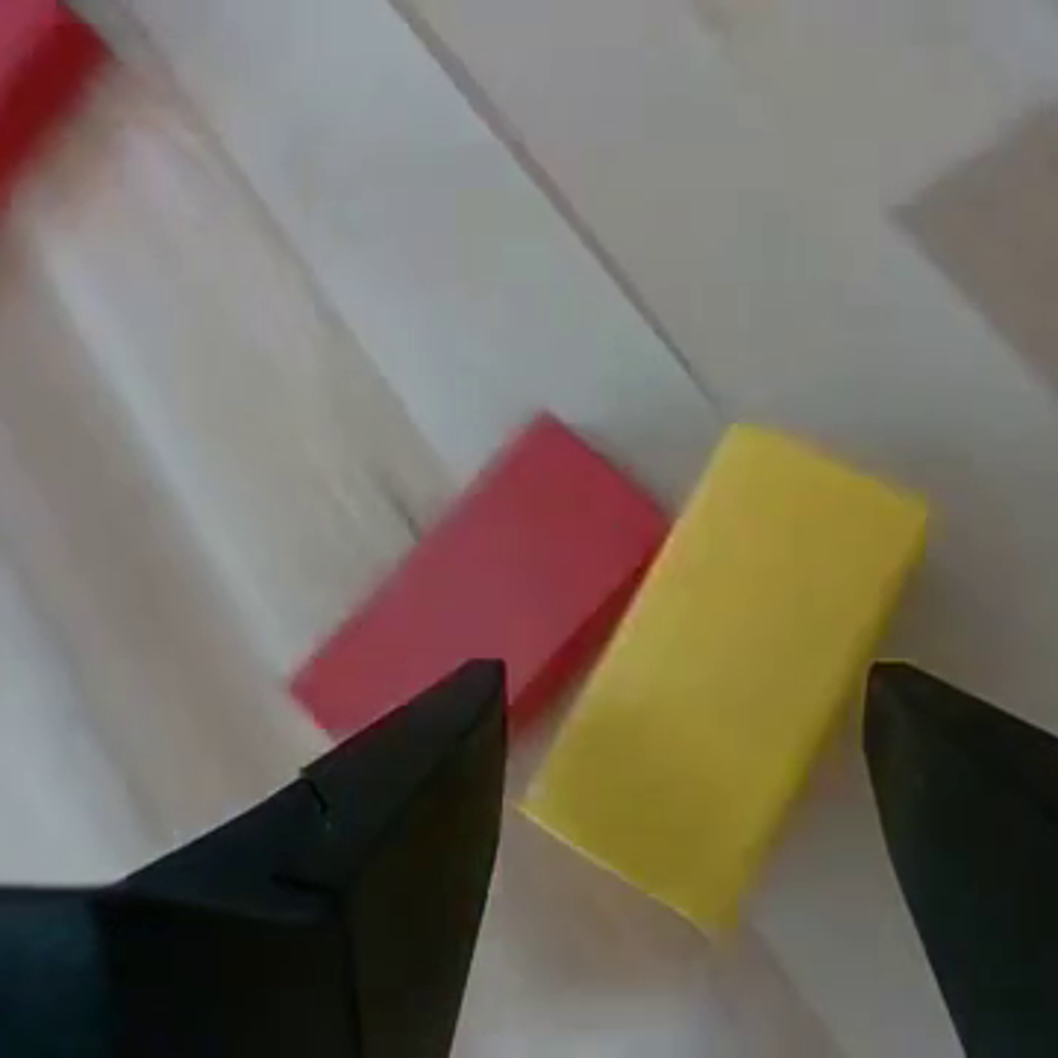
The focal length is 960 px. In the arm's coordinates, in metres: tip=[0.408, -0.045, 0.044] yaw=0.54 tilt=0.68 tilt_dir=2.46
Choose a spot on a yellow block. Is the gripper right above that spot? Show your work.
Yellow block: at (727, 671)
Spot straight below the gripper: (708, 712)
Error right in the image ≈ 0.003 m
Error up in the image ≈ 0.004 m
Image right, in the arm's axes = (cos(yaw), sin(yaw)) = (cos(0.54), sin(0.54)) = (0.858, 0.514)
Image up, in the arm's axes = (-sin(yaw), cos(yaw)) = (-0.514, 0.858)
Move = error right × image right + error up × image up = 0.003 × (0.858, 0.514) + 0.004 × (-0.514, 0.858) = (0.001, 0.005) m
Goal = tip + move = (0.408, -0.045) + (0.001, 0.005) = (0.409, -0.040) m
Distance to move = √(0.001² + 0.005²) = 0.005 m
Lined up (within 0.02 m)? 0.005 < 0.02, so yes
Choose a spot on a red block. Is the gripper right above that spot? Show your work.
Red block: at (483, 574)
Spot straight below the gripper: (708, 712)
Error right in the image ≈ -0.036 m
Error up in the image ≈ 0.022 m
Image right, in the arm's axes = (cos(yaw), sin(yaw)) = (cos(0.54), sin(0.54)) = (0.858, 0.514)
Image up, in the arm's axes = (-sin(yaw), cos(yaw)) = (-0.514, 0.858)
Move = error right × image right + error up × image up = -0.036 × (0.858, 0.514) + 0.022 × (-0.514, 0.858) = (-0.042, 0.000) m
Goal = tip + move = (0.408, -0.045) + (-0.042, 0.000) = (0.366, -0.045) m
Distance to move = √((-0.042)² + 0.000²) = 0.042 m
Lined up (within 0.02 m)? 0.042 ≥ 0.02, so no
